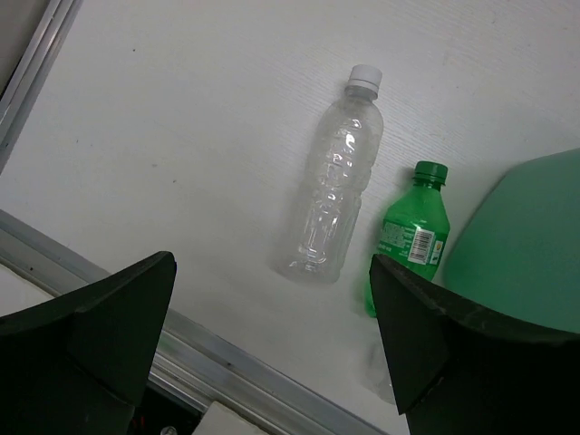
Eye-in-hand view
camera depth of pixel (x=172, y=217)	394 millimetres
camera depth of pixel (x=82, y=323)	84 millimetres
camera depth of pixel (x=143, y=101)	386 millimetres
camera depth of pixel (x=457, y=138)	369 millimetres
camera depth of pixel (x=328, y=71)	371 millimetres
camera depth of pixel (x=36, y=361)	69 millimetres
